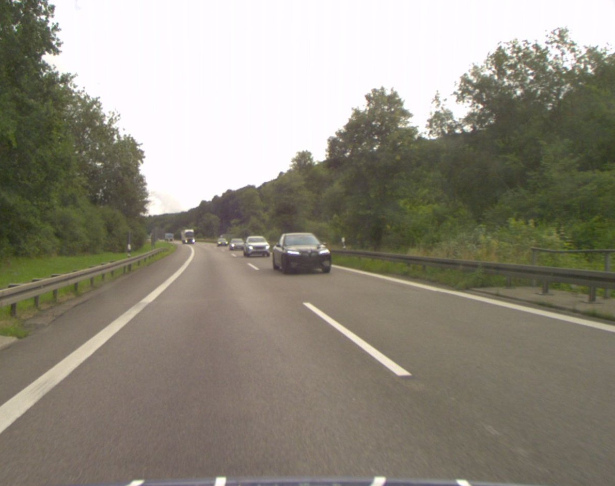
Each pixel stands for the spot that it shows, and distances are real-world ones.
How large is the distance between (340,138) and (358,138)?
1542 mm

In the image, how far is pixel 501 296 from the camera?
40.2 feet

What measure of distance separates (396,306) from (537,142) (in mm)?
24713

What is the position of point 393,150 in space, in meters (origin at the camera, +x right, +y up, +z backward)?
(5.30, 6.19, -32.99)

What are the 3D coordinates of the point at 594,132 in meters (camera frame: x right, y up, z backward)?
(16.93, 6.73, -32.50)

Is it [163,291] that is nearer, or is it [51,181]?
[163,291]

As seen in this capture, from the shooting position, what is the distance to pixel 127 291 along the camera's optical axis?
49.5 ft

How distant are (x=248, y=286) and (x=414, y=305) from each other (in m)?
6.52

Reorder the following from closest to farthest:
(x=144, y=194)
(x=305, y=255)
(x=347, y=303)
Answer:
(x=347, y=303) → (x=305, y=255) → (x=144, y=194)

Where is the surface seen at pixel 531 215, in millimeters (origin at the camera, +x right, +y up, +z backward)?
(10185, 1320, -24642)

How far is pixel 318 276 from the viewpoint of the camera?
2003cm

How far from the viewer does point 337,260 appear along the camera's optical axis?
1045 inches

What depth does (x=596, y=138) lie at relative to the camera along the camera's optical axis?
37.0 meters

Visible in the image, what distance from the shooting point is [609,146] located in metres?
33.2

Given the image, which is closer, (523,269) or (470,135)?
(523,269)

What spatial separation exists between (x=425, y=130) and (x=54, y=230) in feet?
92.9

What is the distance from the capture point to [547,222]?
79.6 feet

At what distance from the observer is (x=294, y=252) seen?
21.8m

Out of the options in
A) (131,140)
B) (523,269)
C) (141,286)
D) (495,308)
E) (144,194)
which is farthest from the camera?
(131,140)

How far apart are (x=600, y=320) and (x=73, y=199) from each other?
121ft

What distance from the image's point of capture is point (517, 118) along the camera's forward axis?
34411mm

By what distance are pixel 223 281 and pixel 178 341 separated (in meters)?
10.9

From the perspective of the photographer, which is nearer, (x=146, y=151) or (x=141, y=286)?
(x=141, y=286)
